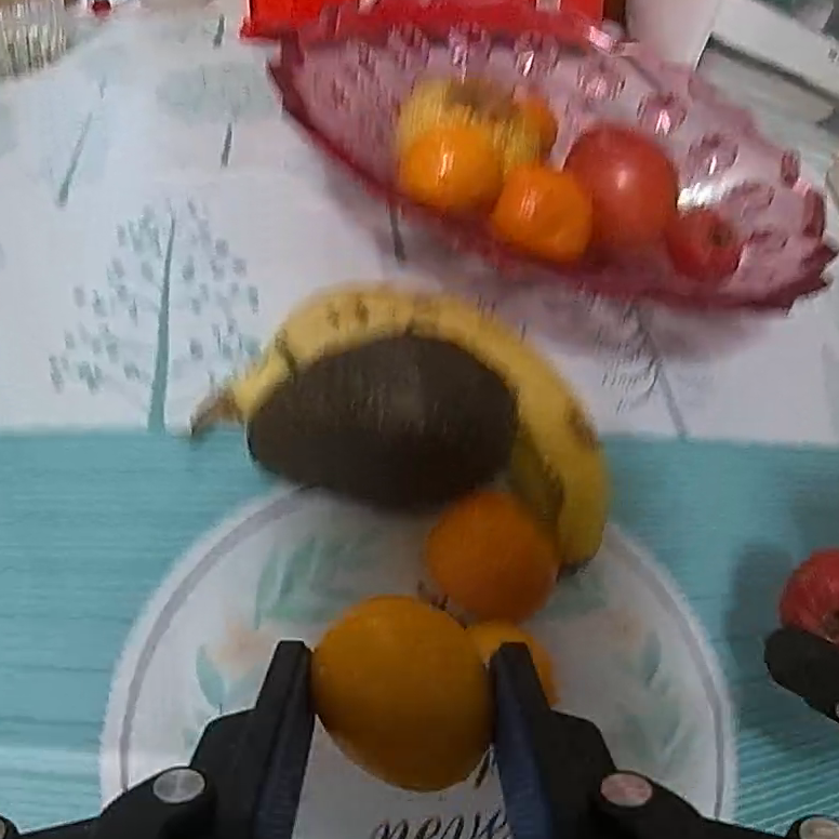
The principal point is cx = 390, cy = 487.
Determine the 3D coordinates of the banana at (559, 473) in the camera frame, defined as x right, y up, z backward, and express them in centimeters.

5.5, 0.7, -21.1

camera frame is x right, y up, z backward. where is the dark avocado, in centimeters?

0.4, 2.1, -18.6

